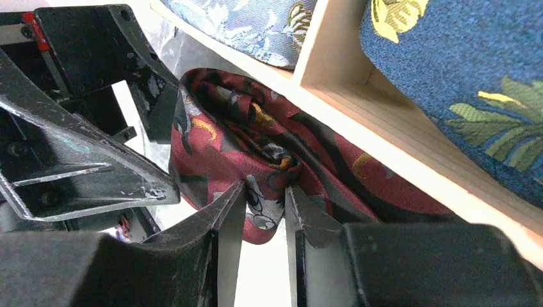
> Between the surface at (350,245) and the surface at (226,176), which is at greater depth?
the surface at (226,176)
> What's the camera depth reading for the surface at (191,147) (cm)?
15.3 centimeters
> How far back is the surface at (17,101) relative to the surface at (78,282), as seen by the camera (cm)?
9.0 centimeters
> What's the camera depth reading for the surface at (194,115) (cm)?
14.9 centimeters
